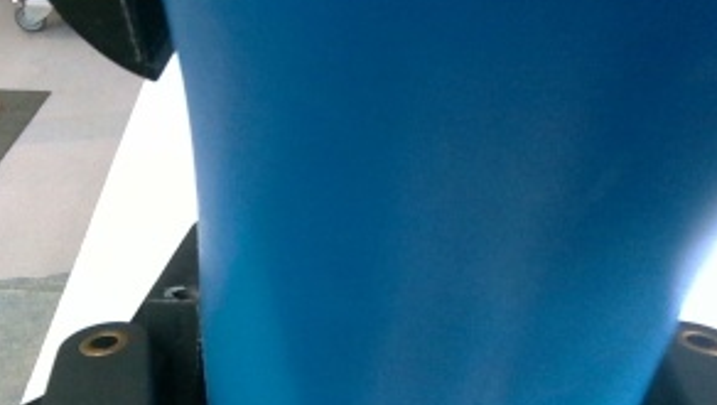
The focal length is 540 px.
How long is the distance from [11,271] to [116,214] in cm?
89.2

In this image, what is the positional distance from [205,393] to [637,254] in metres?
0.057

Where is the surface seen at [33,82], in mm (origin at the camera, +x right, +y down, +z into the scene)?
(-915, -339, 1438)

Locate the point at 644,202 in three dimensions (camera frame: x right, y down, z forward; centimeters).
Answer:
(2.3, 0.0, 4.5)

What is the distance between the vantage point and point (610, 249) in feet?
0.157

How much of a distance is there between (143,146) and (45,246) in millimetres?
877

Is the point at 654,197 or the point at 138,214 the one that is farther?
the point at 138,214

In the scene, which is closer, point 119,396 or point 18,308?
point 119,396

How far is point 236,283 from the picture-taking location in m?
0.055

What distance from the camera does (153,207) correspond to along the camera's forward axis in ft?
0.829

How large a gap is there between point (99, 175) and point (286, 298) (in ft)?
4.145

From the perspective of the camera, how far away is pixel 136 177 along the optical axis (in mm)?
268

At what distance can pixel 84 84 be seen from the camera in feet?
4.763

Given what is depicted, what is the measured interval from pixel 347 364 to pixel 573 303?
23mm

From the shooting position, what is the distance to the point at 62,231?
1.035 m

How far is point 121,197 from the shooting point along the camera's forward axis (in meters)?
0.256

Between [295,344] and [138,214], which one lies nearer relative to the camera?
[295,344]

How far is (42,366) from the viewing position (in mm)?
185

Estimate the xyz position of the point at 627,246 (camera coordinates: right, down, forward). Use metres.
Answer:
(0.023, 0.004, 0.048)

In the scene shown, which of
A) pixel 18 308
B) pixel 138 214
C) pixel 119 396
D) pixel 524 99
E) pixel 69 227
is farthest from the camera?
pixel 69 227

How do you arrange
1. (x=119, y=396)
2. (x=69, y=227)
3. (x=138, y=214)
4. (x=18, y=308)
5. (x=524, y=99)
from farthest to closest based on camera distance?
(x=69, y=227)
(x=18, y=308)
(x=138, y=214)
(x=119, y=396)
(x=524, y=99)

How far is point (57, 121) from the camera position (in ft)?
4.297
